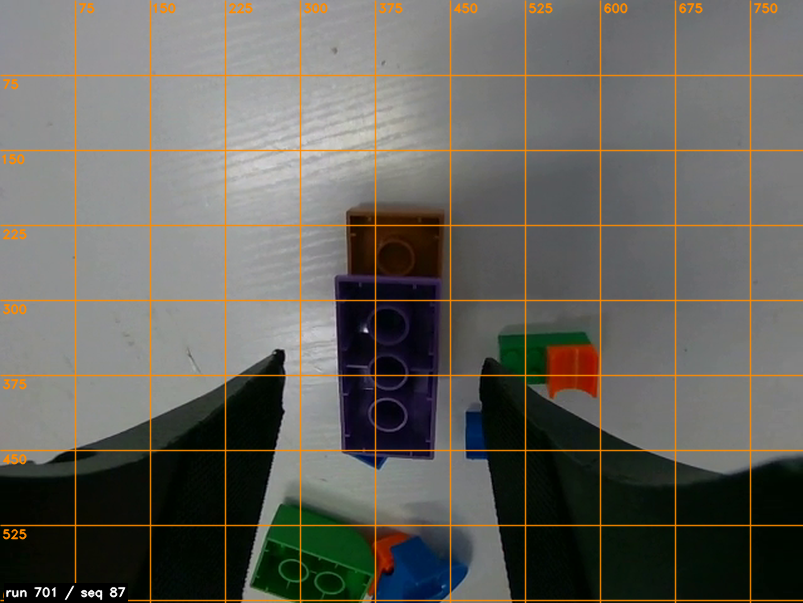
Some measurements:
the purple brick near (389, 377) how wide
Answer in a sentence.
In reality, the purple brick near (389, 377) is 0.031 meters wide.
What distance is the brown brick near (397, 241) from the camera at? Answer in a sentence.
The depth of the brown brick near (397, 241) is 0.159 meters.
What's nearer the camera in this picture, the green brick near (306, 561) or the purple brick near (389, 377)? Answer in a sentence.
Of the green brick near (306, 561) and the purple brick near (389, 377), nearest the camera position is the purple brick.
